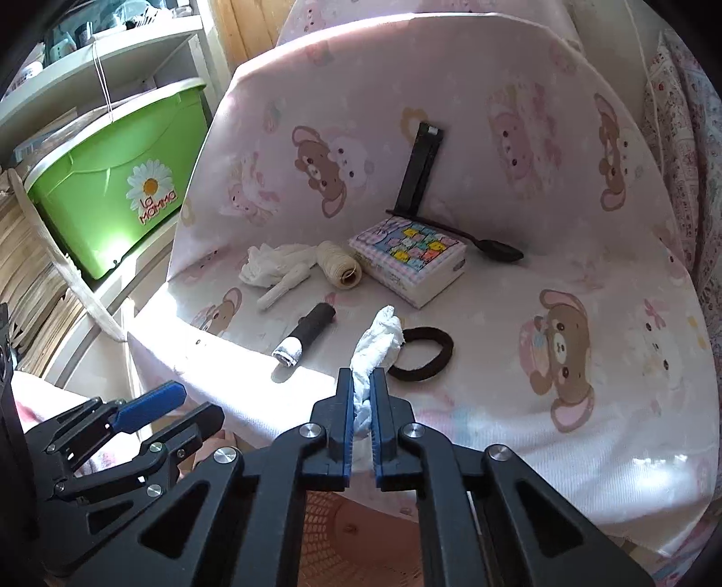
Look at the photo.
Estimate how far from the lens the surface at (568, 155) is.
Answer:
About 14 centimetres
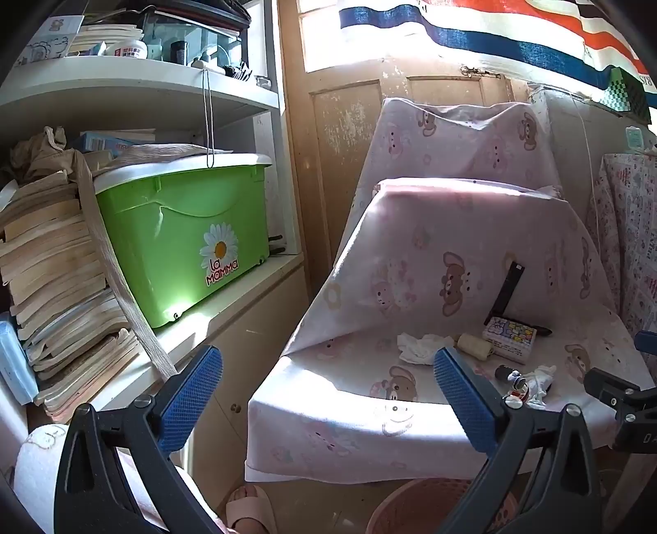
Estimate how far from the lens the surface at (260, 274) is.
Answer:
About 58 centimetres
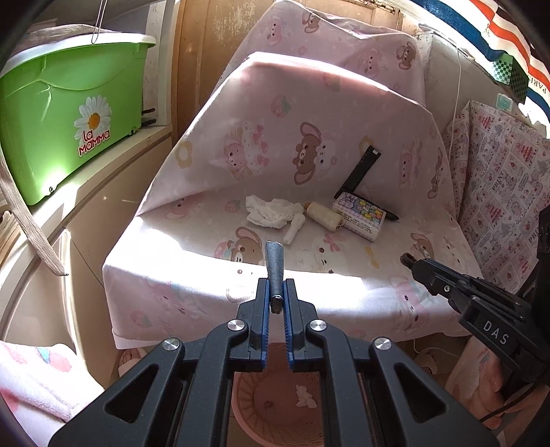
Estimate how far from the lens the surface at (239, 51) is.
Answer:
About 31 centimetres
